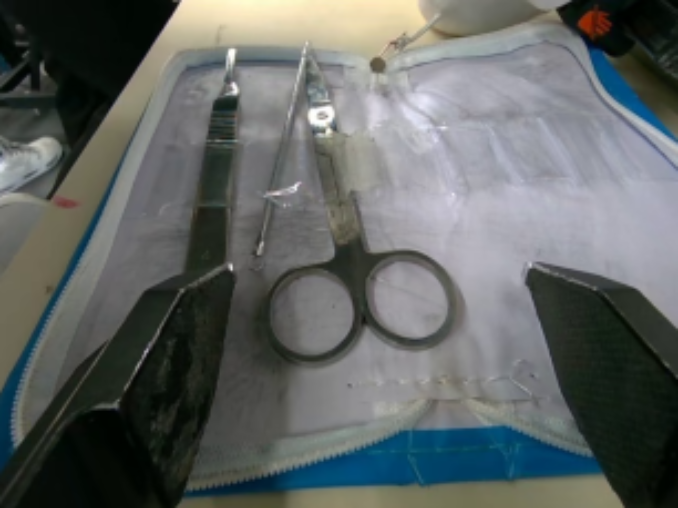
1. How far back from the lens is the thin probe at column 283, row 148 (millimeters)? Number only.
131
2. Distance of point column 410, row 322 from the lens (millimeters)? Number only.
92
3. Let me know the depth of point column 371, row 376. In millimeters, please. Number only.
84
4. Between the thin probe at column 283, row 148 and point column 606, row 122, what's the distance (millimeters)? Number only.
108
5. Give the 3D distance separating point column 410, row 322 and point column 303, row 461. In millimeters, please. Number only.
35
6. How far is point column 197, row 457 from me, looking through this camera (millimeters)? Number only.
76
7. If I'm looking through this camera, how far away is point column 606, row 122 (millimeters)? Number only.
139
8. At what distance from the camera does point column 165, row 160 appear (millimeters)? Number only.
127
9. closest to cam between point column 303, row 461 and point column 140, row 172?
point column 303, row 461
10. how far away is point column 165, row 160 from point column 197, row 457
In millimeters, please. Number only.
88
